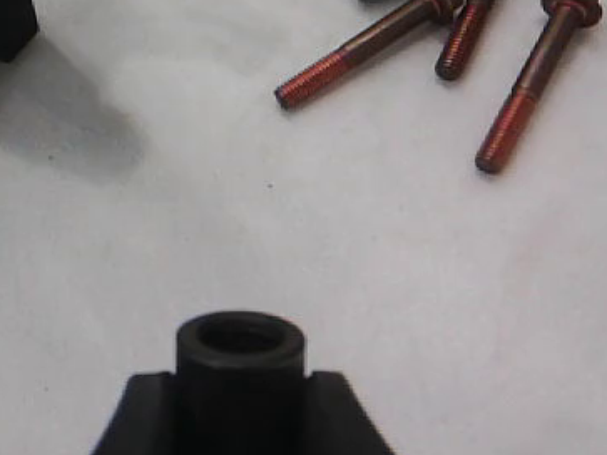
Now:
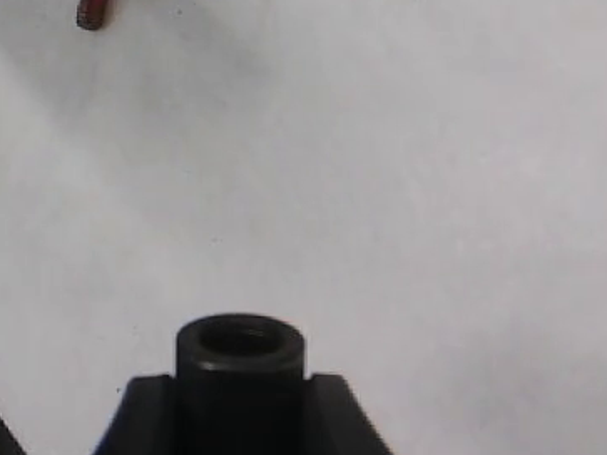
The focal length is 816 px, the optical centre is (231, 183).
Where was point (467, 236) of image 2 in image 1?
hidden
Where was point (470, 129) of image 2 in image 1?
[302, 317]
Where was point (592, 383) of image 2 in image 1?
out of view
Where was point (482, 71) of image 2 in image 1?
[318, 265]
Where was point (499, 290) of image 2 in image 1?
out of view
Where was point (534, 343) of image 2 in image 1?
out of view
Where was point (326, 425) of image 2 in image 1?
on the gripper
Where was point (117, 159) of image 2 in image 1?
out of view
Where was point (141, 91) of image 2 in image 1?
out of view
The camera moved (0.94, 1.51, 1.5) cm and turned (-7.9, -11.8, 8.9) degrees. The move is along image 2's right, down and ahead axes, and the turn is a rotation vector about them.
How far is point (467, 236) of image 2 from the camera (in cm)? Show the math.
In image 1: hidden, so can't triangulate
Estimated depth ≈ 23.3 cm
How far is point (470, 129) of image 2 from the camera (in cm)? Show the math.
In image 1: (302, 317)
Lens distortion: small
Corrected for the turn = (302, 317) rotated by (7.9, 11.8, -8.9) degrees = (487, 180)
Disparity in y = 180 − 129 = 51 px
Pixels from centre = 180 − 183 = -3 px
Depth = (focal length × move down − pixels from centre × move ahead) / disparity = (816 × 1.51 − (-3) × 1.5) / 51 = (1232.16 − (-4.5)) / 51 = 1236.66 / 51 = 24.2 cm
